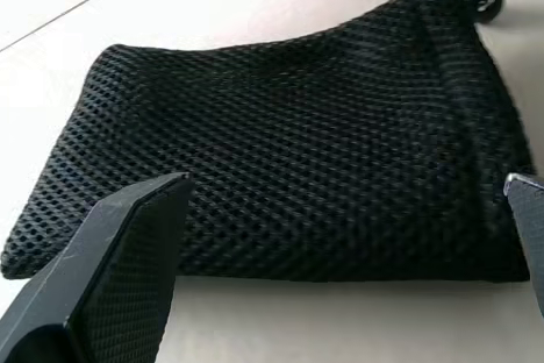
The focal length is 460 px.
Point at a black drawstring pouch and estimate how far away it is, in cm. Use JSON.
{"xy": [349, 151], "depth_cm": 14.0}
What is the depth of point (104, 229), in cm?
7.0
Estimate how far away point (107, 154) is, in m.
0.157
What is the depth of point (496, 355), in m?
0.101
